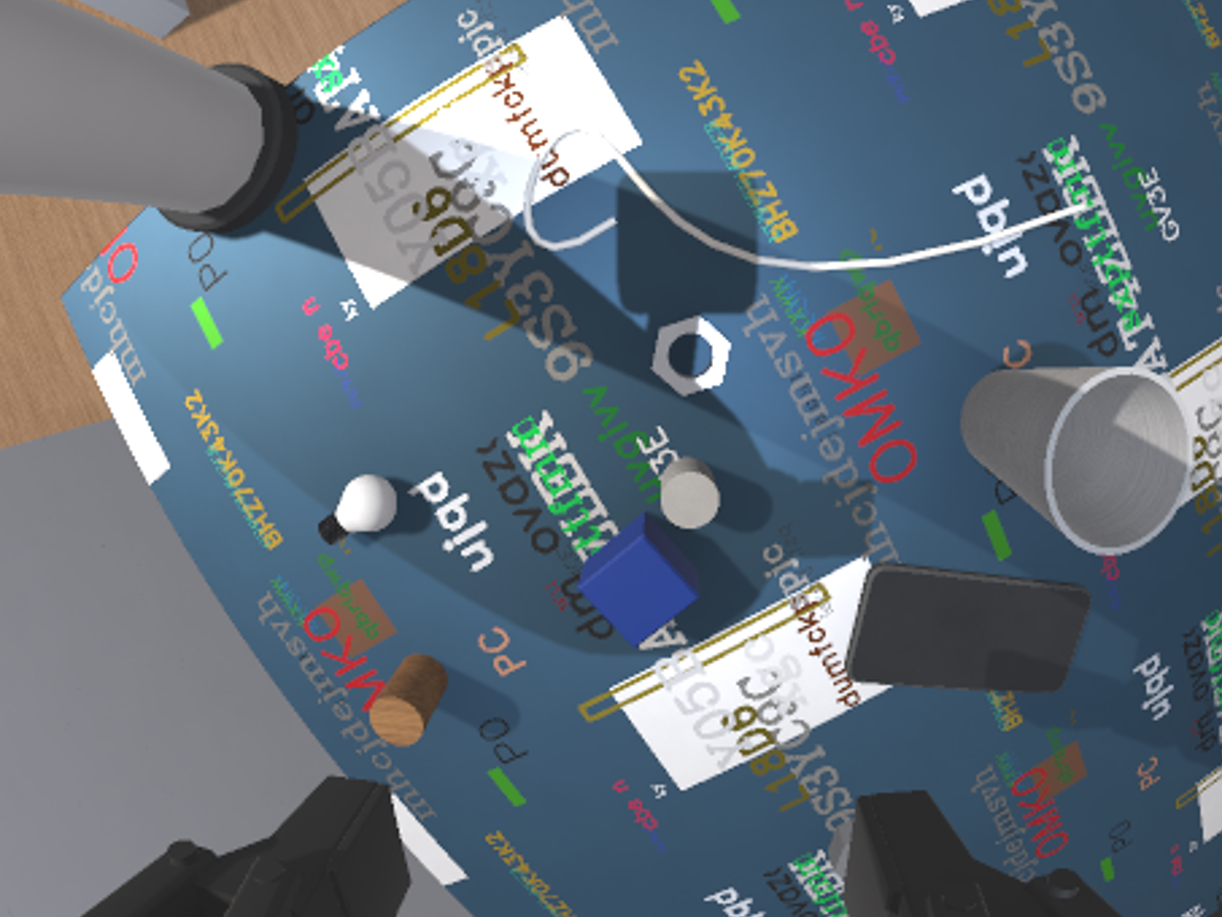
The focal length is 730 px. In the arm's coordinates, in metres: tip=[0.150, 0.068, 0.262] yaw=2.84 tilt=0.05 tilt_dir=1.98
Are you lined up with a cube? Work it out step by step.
Cube: pixel (640, 581)
Spot straight below the gripper: (646, 484)
Gap right in the picture ≈ -0.002 m
Gap up in the picture ≈ -0.034 m
Picture right, in the arm's axes = (cos(yaw), sin(yaw)) = (cos(2.84), sin(2.84)) = (-0.955, 0.297)
Picture up, in the arm's axes = (-sin(yaw), cos(yaw)) = (-0.297, -0.955)
Move = gap right * picture right + gap up * picture up = -0.002 * (-0.955, 0.297) + (-0.034) * (-0.297, -0.955) = (0.012, 0.032) m
Goal = tip + move = (0.150, 0.068) + (0.012, 0.032) = (0.162, 0.100) m
Length of the move = sqrt(0.012^2 + 0.032^2) = 0.034 m
Lined up (within 0.02 m)? 0.034 >= 0.02, so no
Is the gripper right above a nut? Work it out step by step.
Nut: pixel (691, 378)
Spot straight below the gripper: (646, 484)
Gap right in the picture ≈ 0.021 m
Gap up in the picture ≈ 0.054 m
Picture right, in the arm's axes = (cos(yaw), sin(yaw)) = (cos(2.84), sin(2.84)) = (-0.955, 0.297)
Picture up, in the arm's axes = (-sin(yaw), cos(yaw)) = (-0.297, -0.955)
Move = gap right * picture right + gap up * picture up = 0.021 * (-0.955, 0.297) + 0.054 * (-0.297, -0.955) = (-0.036, -0.045) m
Goal = tip + move = (0.150, 0.068) + (-0.036, -0.045) = (0.114, 0.023) m
Length of the move = sqrt((-0.036)^2 + (-0.045)^2) = 0.058 m
Lined up (within 0.02 m)? 0.058 >= 0.02, so no
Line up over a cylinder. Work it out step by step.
Cylinder: pixel (689, 494)
Spot straight below the gripper: (646, 484)
Gap right in the picture ≈ 0.019 m
Gap up in the picture ≈ 0.004 m
Picture right, in the arm's axes = (cos(yaw), sin(yaw)) = (cos(2.84), sin(2.84)) = (-0.955, 0.297)
Picture up, in the arm's axes = (-sin(yaw), cos(yaw)) = (-0.297, -0.955)
Move = gap right * picture right + gap up * picture up = 0.019 * (-0.955, 0.297) + 0.004 * (-0.297, -0.955) = (-0.019, 0.002) m
Goal = tip + move = (0.150, 0.068) + (-0.019, 0.002) = (0.131, 0.070) m
Length of the move = sqrt((-0.019)^2 + 0.002^2) = 0.019 m
Lined up to begin with (within 0.02 m)? 0.019 < 0.02, so yes
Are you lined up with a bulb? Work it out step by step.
Bulb: pixel (360, 508)
Spot straight below the gripper: (646, 484)
Gap right in the picture ≈ -0.136 m
Gap up in the picture ≈ -0.004 m
Picture right, in the arm's axes = (cos(yaw), sin(yaw)) = (cos(2.84), sin(2.84)) = (-0.955, 0.297)
Picture up, in the arm's axes = (-sin(yaw), cos(yaw)) = (-0.297, -0.955)
Move = gap right * picture right + gap up * picture up = -0.136 * (-0.955, 0.297) + (-0.004) * (-0.297, -0.955) = (0.131, -0.037) m
Goal = tip + move = (0.150, 0.068) + (0.131, -0.037) = (0.281, 0.031) m
Length of the move = sqrt(0.131^2 + (-0.037)^2) = 0.136 m
Lined up (within 0.02 m)? 0.136 >= 0.02, so no
